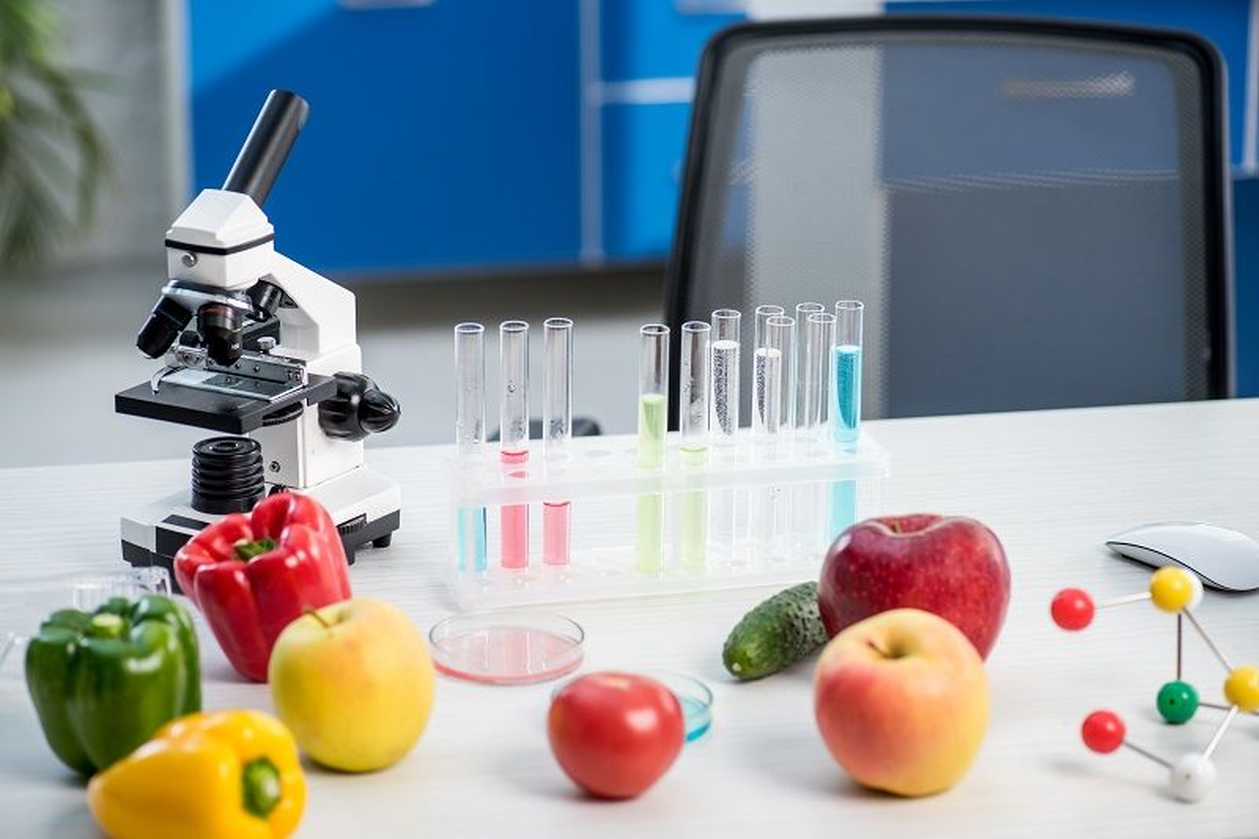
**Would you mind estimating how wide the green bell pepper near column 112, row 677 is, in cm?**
Something like 8 centimeters.

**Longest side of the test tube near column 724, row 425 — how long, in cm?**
Roughly 14 centimeters.

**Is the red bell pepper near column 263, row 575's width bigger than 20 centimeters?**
No.

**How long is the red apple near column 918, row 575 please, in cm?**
Best guess, 9 centimeters.

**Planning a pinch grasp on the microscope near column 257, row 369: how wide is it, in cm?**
It measures about 14 centimeters.

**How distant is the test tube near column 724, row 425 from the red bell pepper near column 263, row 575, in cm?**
About 29 centimeters, straight-line.

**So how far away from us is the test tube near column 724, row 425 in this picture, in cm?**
Close to 157 centimeters.

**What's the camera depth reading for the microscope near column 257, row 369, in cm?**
Approximately 159 centimeters.

